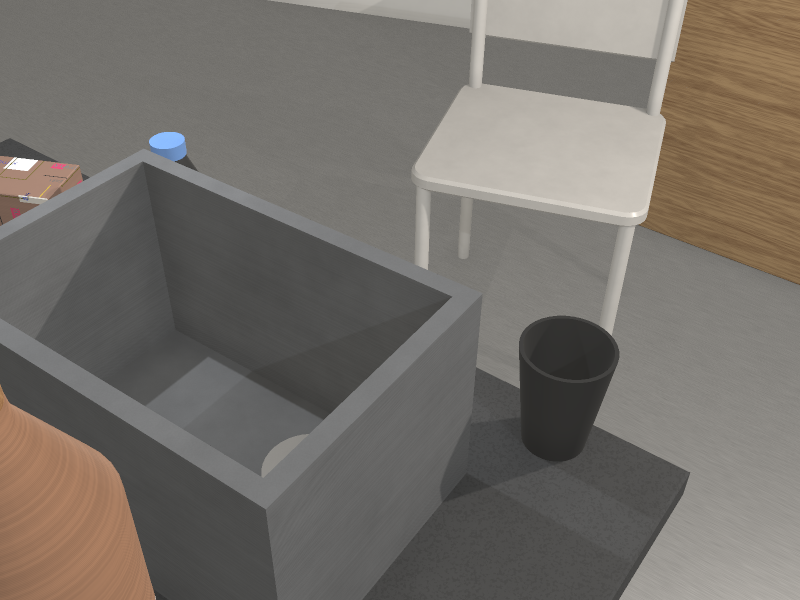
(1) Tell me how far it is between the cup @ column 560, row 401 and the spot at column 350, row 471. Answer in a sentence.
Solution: The distance from the cup @ column 560, row 401 to the spot at column 350, row 471 is 0.191 m.
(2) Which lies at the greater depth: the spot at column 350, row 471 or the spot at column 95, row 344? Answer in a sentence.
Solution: Given the spot at column 350, row 471 and the spot at column 95, row 344, the farther one from the lens is the spot at column 95, row 344.
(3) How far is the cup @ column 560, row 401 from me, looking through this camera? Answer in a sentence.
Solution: Seen from the camera, the cup @ column 560, row 401 lies at a depth of 0.618 m.
